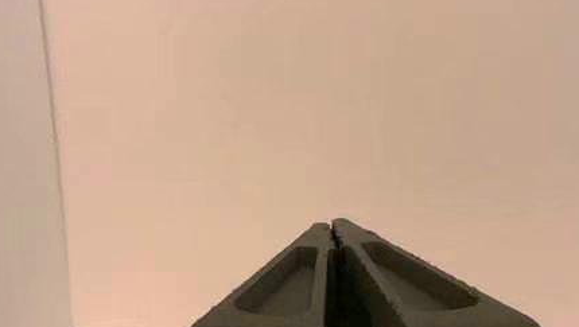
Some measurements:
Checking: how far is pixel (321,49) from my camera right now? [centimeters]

58.6 cm

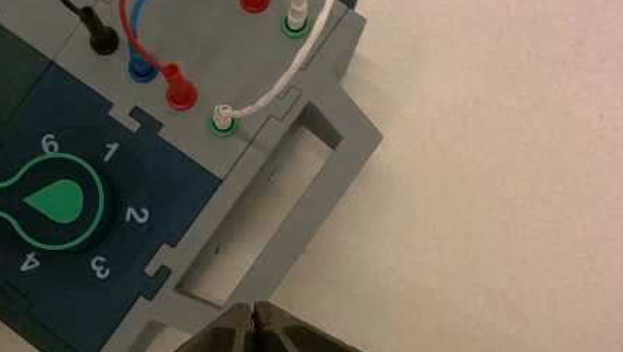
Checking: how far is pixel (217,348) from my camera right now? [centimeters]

10.5 cm

